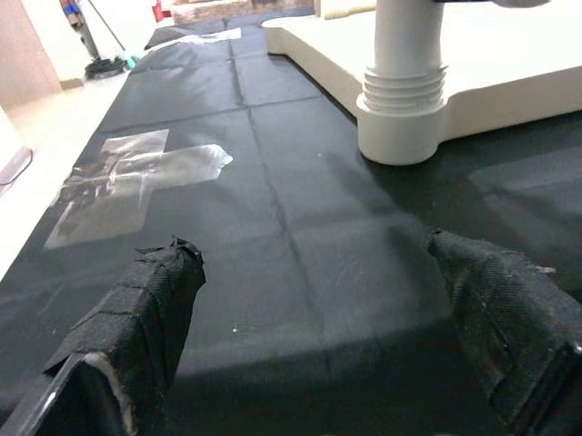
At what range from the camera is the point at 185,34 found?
71.3cm

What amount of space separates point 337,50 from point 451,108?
0.17 m

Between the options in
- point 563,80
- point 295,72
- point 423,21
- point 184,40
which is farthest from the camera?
point 184,40

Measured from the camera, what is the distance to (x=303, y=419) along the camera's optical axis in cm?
14.7

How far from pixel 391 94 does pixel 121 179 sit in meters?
0.21

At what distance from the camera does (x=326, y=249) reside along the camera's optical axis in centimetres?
19.9

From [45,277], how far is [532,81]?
1.071 feet

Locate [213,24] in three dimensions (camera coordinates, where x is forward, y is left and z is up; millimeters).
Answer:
(781, 168, 416)

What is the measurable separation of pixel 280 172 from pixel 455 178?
118 millimetres

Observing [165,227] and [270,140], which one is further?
[270,140]

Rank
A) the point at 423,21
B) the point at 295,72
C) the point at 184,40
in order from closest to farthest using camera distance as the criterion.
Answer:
the point at 423,21
the point at 295,72
the point at 184,40

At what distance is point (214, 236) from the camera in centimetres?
21.9

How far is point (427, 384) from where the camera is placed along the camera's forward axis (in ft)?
0.49

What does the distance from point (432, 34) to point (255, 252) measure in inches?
6.24

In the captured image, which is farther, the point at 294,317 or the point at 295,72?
the point at 295,72

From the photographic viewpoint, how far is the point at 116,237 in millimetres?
228

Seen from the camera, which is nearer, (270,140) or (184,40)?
(270,140)

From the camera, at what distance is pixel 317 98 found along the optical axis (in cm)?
38.0

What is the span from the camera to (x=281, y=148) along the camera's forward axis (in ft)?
0.99

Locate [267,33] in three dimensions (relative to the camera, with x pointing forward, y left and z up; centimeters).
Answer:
(51.1, 3.4, 26.0)

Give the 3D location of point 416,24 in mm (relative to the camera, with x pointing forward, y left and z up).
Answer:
(204, -69, 109)

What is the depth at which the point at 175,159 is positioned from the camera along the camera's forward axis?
305 millimetres

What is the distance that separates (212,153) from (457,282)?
0.828 ft
